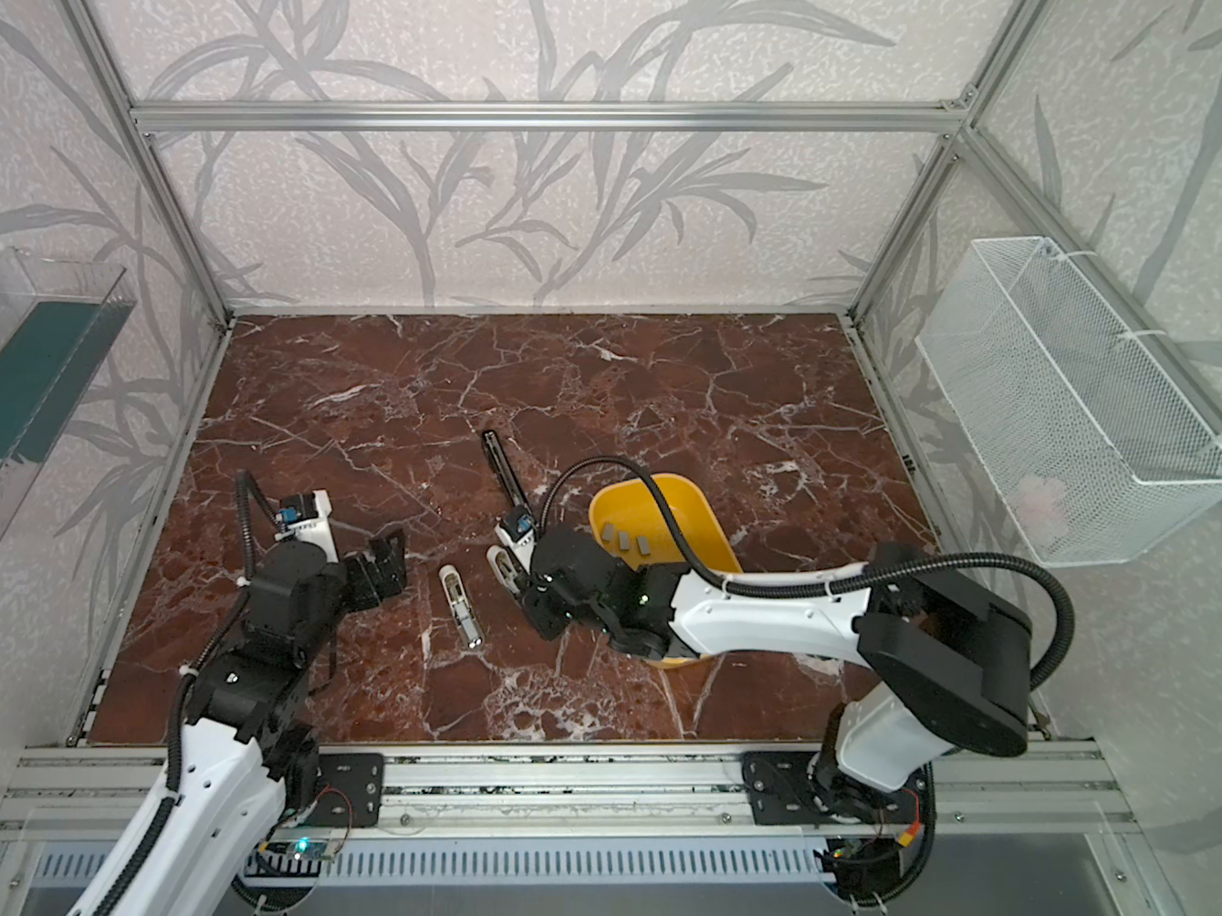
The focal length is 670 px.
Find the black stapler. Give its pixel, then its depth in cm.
(496, 455), 101.7 cm
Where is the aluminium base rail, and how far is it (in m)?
(39, 794), 0.767 m
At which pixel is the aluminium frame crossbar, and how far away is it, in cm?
(147, 116), 95.1 cm
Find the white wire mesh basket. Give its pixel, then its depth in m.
(1083, 472), 0.774 m
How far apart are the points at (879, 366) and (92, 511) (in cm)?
129.5
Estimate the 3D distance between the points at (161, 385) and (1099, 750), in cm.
136.7
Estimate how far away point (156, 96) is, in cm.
95.2
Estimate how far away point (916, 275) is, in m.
1.135
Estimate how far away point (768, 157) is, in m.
1.051
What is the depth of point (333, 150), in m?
1.023
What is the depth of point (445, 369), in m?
1.157
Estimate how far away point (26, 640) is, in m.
0.792
